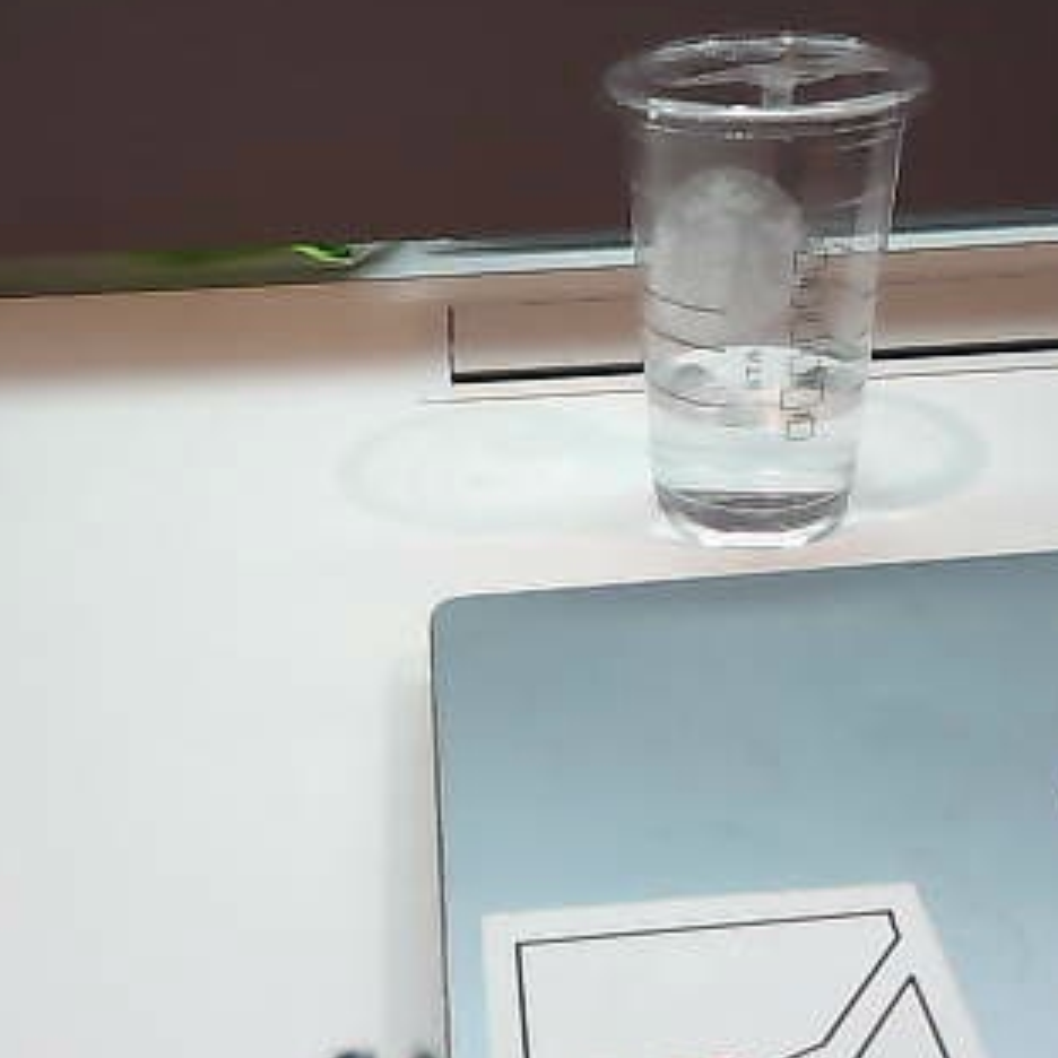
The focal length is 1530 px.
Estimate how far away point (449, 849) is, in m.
0.335
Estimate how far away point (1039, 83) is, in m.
0.706
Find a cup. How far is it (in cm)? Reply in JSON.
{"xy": [764, 293], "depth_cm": 44.8}
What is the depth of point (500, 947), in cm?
30.7
